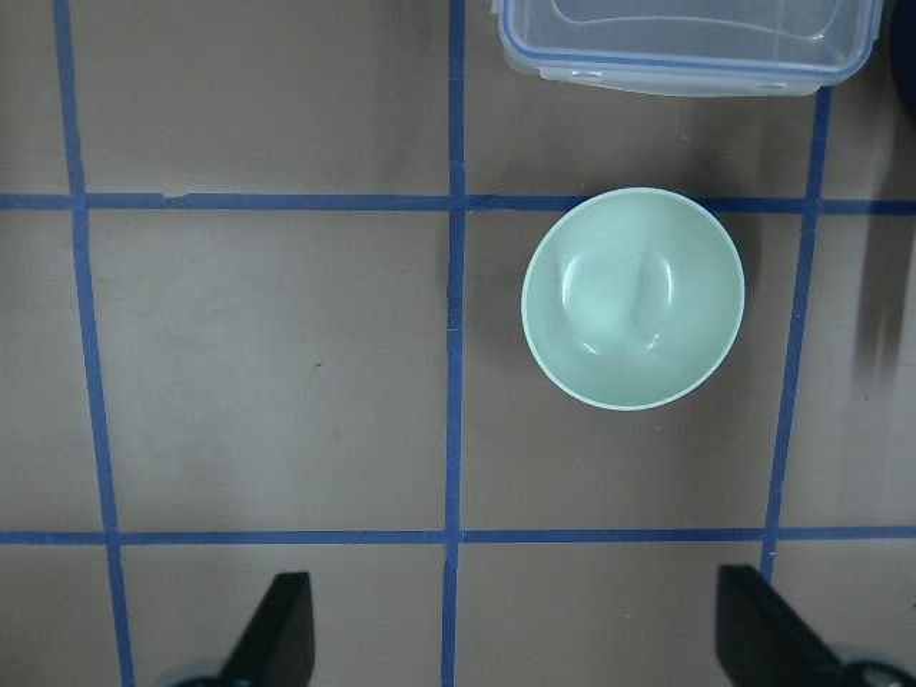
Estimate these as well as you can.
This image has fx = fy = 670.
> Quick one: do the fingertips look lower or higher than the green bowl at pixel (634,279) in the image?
Lower.
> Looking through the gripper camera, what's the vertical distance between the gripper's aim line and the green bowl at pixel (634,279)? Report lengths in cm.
Up: 6.8 centimeters.
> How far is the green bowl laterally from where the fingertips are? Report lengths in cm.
Right: 10.4 centimeters.
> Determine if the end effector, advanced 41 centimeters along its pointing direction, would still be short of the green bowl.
No.
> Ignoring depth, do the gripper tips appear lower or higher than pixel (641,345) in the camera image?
Lower.
